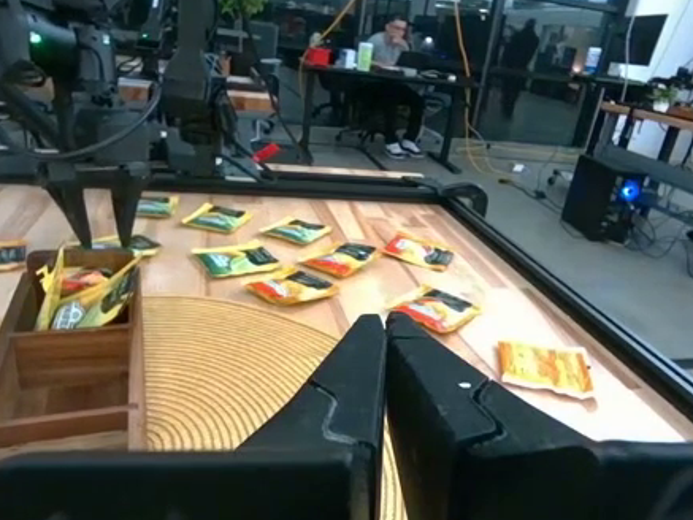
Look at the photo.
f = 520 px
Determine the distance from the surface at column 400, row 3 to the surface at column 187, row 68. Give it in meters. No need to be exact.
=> 3.8
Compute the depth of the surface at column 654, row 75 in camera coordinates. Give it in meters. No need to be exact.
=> 3.6
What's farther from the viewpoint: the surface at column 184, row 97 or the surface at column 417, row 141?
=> surface at column 417, row 141
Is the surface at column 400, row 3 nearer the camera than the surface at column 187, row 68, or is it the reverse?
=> surface at column 187, row 68
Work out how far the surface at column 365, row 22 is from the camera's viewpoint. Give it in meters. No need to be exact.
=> 4.0
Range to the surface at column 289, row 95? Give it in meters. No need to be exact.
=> 4.2
